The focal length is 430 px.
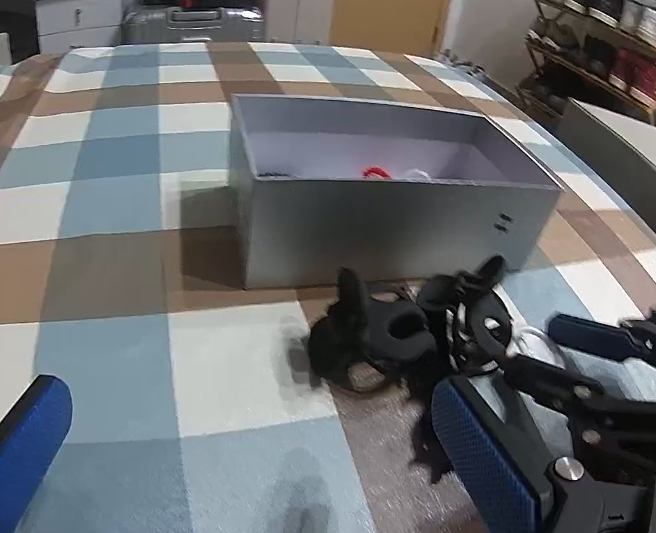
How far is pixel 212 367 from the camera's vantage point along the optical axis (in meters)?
0.175

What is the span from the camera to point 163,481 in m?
0.133

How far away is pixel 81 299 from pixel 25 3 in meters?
2.026

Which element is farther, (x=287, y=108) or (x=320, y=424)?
(x=287, y=108)

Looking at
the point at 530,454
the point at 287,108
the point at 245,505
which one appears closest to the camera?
the point at 530,454

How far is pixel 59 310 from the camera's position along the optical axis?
0.574 ft

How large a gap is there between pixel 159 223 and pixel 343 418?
0.152m

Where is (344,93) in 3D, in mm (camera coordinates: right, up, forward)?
(23, 189, 446)

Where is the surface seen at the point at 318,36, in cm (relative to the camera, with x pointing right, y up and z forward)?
(-0.7, 93.0, 156.7)

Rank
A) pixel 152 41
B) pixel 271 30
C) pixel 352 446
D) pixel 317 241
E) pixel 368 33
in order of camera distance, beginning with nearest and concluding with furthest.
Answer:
pixel 352 446 → pixel 317 241 → pixel 152 41 → pixel 271 30 → pixel 368 33

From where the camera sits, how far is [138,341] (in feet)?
0.574

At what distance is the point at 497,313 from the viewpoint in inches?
7.31

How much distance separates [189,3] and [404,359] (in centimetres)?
141.1

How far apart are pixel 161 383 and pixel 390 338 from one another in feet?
0.311

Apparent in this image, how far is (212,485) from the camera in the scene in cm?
13.7

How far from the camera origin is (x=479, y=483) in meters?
0.085

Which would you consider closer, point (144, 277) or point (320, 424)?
point (320, 424)

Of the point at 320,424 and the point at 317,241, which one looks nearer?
the point at 320,424

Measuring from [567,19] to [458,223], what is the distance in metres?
1.800

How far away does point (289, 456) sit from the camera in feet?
0.501

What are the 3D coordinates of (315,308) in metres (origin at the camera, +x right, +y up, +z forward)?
(-0.006, -0.021, 0.211)

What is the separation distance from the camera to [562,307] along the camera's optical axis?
0.815ft

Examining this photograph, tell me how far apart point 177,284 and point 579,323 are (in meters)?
0.215
